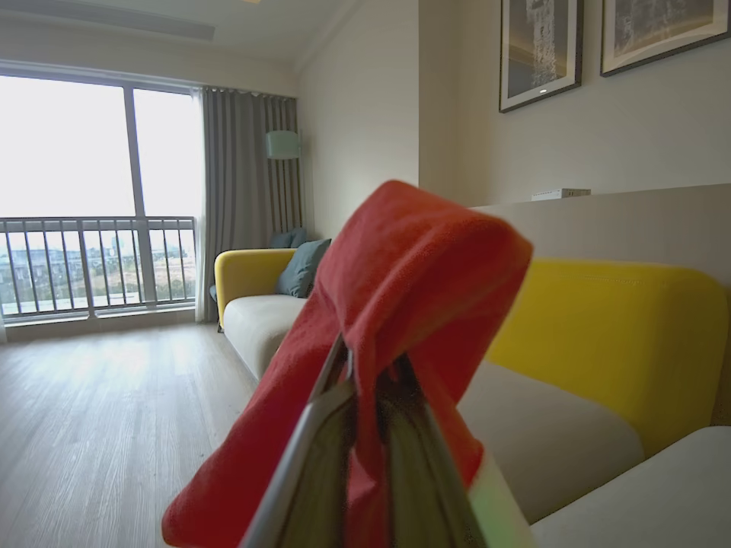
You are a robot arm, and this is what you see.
Question: In terms of distance from the camera, does point (33, 103) exceed the teal cushion near (304, 266)?
Answer: yes

Question: In terms of distance from the camera, does point (56, 262) exceed point (489, 83)?
Answer: yes

Question: In terms of distance from the camera, does point (255, 65) exceed point (129, 339)?
Answer: yes

Question: In terms of distance from the camera, does point (189, 243) exceed point (665, 408)?
Answer: yes

Question: Tell me the distance between the teal cushion near (304, 266) and point (33, 103). [m] Number only.
Answer: 2.64

